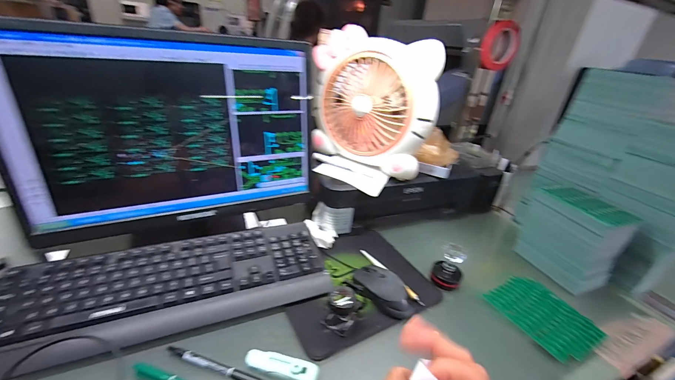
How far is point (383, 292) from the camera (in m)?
0.45
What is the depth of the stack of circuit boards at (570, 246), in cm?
54.9
